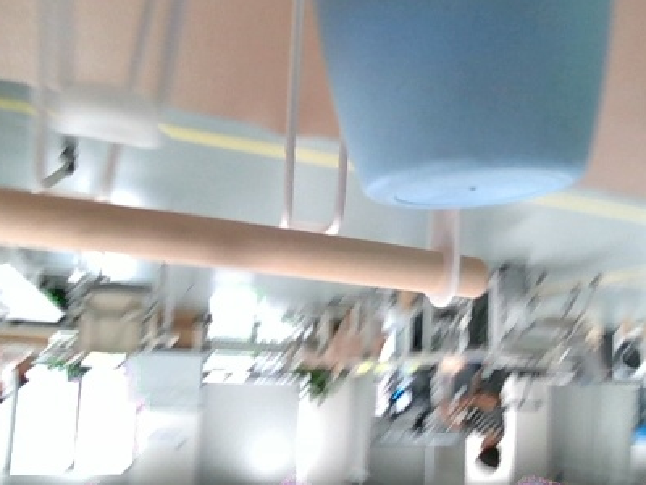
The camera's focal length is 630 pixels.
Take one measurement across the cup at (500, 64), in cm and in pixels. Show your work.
Physical size ≈ 6.7 cm
Edge pixels: (327, 64), (604, 64)
Size in the image = 604 − 327 = 277 px
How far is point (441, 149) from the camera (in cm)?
13.7
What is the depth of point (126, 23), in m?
0.37
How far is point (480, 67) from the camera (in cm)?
13.4
